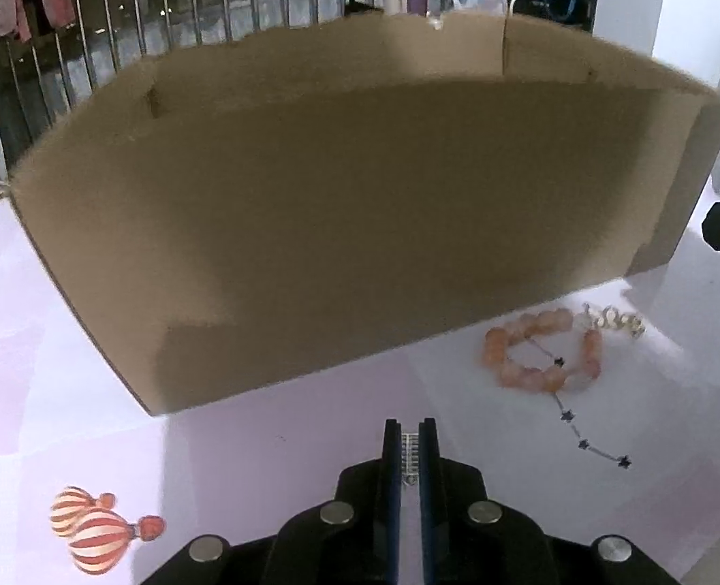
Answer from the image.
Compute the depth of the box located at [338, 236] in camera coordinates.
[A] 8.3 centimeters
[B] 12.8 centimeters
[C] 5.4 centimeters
B
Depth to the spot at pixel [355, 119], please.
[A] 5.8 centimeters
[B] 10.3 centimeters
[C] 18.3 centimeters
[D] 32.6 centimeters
B
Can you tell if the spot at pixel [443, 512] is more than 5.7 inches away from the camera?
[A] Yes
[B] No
B
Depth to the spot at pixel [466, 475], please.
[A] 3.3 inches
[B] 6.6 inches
A
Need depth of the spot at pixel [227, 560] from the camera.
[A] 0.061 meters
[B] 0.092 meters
A
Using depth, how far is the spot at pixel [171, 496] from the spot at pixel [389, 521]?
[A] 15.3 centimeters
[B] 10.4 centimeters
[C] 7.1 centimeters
B
